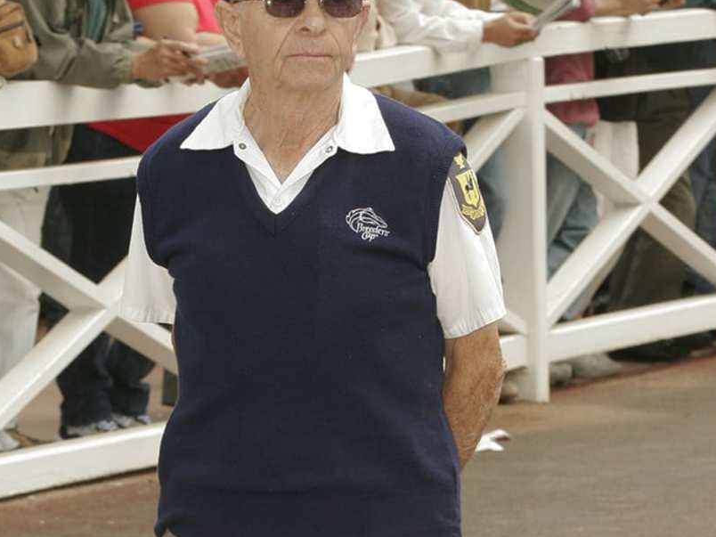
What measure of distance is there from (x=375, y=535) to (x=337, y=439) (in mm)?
153

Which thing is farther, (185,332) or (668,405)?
(668,405)

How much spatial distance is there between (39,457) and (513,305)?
4.04 metres

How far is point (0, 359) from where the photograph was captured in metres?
15.1

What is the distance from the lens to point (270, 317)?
6.59m

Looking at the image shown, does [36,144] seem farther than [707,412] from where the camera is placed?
No

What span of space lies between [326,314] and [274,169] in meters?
0.29

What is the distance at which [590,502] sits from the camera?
14546 millimetres

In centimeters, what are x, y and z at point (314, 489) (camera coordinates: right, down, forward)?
(-6, 32, 658)

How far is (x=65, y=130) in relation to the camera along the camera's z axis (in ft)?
49.6

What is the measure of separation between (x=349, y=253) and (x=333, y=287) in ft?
0.18

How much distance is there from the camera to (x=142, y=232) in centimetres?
703

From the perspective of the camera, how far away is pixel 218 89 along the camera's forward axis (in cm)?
1570

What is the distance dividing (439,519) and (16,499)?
8.10m

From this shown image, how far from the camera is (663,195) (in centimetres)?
1997

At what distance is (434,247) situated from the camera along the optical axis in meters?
6.69

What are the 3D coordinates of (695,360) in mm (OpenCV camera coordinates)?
(1470, 400, 20084)

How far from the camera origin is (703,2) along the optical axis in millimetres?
19950

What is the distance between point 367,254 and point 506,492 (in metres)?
8.35

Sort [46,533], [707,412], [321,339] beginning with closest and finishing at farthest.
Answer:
1. [321,339]
2. [46,533]
3. [707,412]

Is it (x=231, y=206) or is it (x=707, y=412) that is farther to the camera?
(x=707, y=412)

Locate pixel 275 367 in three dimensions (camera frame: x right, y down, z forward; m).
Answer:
(-0.12, 0.14, 6.59)

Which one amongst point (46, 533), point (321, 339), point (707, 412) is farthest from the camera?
point (707, 412)
